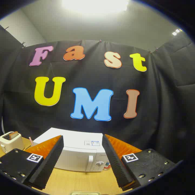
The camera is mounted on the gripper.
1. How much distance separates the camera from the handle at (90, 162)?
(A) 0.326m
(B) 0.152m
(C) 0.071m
A
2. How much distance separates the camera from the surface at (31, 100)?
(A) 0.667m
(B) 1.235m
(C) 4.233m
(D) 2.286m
A
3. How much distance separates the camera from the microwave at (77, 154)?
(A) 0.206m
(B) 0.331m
B
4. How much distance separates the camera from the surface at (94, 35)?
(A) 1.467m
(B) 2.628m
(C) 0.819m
A
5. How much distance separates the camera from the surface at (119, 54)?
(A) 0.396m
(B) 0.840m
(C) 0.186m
B
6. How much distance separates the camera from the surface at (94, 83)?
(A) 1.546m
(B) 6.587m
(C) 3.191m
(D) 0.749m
D
